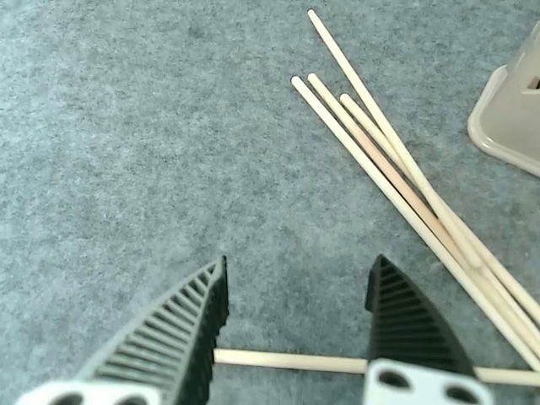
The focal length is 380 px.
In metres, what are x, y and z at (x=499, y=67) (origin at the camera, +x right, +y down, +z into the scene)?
(0.147, -0.088, 0.244)

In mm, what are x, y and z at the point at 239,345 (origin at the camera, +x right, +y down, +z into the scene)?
(-14, 65, 177)

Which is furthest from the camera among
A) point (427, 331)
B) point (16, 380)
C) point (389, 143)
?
point (389, 143)

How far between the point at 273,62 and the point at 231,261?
5.15 inches

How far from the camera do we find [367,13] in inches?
10.36

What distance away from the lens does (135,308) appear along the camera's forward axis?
7.26 inches

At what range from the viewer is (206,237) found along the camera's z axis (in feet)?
0.64

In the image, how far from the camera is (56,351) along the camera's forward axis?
0.583ft

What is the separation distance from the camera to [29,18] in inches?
10.26

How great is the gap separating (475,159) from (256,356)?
0.16m

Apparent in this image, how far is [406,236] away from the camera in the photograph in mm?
195

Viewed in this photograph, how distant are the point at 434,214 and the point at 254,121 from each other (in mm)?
112

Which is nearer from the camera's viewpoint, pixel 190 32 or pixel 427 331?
pixel 427 331

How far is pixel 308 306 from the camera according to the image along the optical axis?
18.2 centimetres

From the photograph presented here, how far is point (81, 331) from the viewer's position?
0.18 metres

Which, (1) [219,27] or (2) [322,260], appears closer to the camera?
(2) [322,260]

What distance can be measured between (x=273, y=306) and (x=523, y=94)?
16.2 centimetres

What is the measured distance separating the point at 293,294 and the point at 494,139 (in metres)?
0.14

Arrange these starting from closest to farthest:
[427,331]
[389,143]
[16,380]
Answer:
1. [427,331]
2. [16,380]
3. [389,143]

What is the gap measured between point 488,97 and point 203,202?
0.18m

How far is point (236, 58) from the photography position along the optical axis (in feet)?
0.80

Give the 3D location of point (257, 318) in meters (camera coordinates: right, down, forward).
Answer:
(-0.005, 0.054, 0.181)

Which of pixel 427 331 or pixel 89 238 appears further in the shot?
pixel 89 238
